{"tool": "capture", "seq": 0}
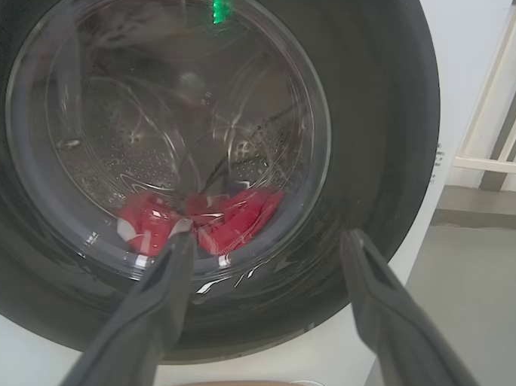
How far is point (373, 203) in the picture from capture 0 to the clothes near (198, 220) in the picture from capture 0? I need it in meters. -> 0.217
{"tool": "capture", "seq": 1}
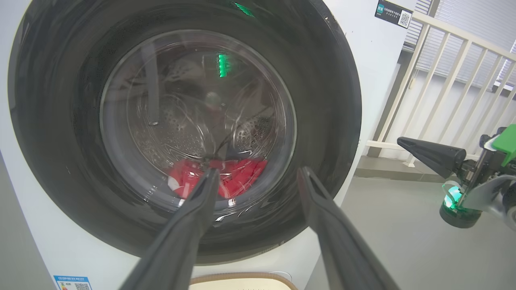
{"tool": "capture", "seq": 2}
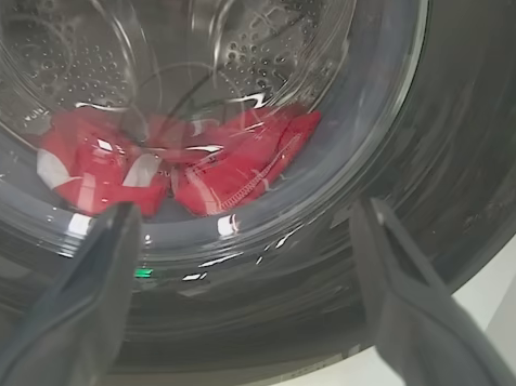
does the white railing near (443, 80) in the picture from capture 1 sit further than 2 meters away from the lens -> No
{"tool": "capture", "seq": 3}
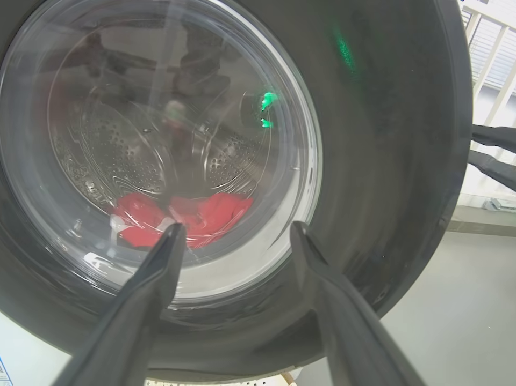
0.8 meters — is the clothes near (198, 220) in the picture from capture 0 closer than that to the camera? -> Yes
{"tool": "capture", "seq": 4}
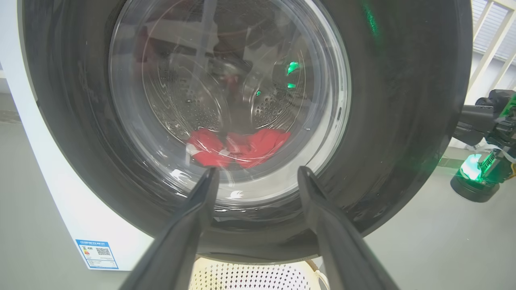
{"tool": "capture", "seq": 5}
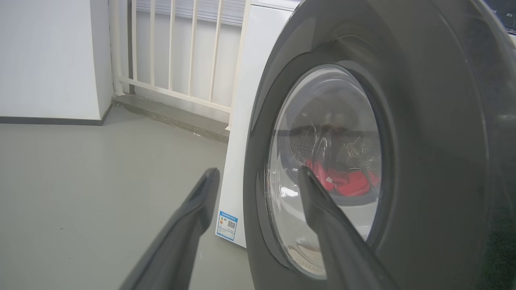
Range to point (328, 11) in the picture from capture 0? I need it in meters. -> 0.296
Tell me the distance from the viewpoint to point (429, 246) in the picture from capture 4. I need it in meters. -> 0.731
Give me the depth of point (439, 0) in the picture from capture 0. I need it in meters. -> 0.327
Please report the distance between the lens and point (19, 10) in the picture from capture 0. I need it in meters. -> 0.286
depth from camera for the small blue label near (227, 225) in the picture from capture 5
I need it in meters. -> 0.678
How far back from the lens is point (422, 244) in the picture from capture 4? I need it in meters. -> 0.740
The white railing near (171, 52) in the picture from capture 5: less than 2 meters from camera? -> Yes
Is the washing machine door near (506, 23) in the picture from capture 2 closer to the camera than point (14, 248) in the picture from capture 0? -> Yes
